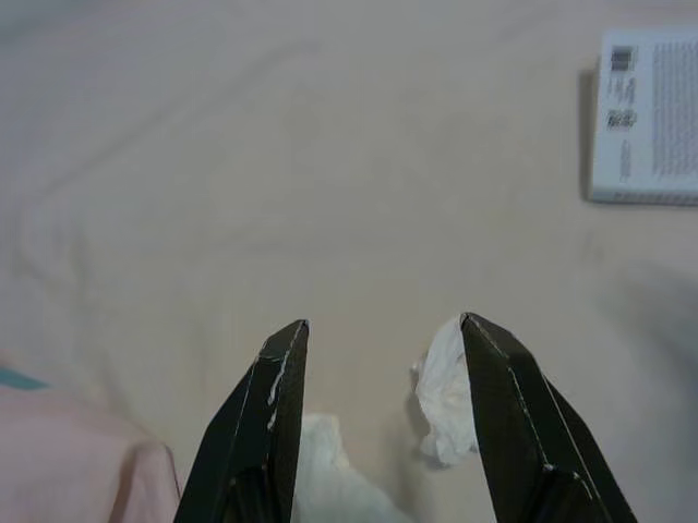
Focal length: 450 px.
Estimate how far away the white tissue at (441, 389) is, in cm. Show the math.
Real span ≈ 6.2 cm
Edges: (434, 336), (451, 464)
Apparent span = √((451 - 434)² + (464 - 336)²) = 129 px
Depth = focal length × real span / apparent span = 450 × 6.2 / 129 = 21.6 cm
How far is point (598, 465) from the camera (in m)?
0.066
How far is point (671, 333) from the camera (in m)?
0.217
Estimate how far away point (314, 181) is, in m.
0.341
